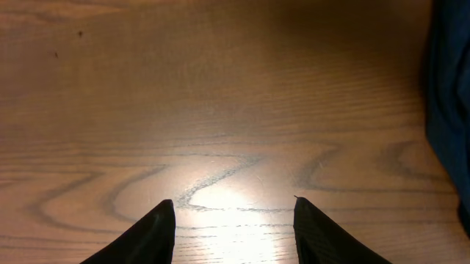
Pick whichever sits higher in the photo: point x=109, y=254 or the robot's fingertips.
the robot's fingertips
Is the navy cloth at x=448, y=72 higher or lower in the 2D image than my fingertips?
higher
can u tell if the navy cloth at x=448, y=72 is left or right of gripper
right
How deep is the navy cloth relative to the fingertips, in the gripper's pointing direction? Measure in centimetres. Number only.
16
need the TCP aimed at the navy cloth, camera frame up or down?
up
